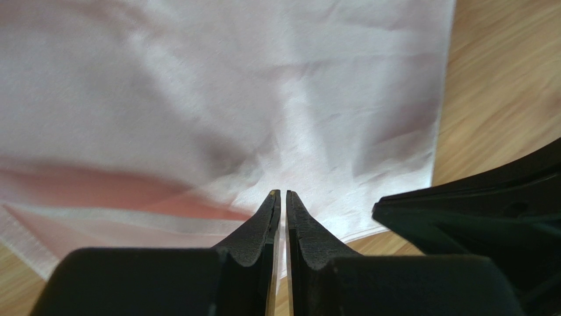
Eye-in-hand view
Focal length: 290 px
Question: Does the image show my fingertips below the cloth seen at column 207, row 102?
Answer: Yes.

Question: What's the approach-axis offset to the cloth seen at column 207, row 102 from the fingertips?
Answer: The cloth seen at column 207, row 102 is 0.023m ahead.

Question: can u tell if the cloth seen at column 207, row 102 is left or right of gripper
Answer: That's left.

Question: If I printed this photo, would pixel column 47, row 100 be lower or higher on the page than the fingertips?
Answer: Pixel column 47, row 100 is higher in the photo.

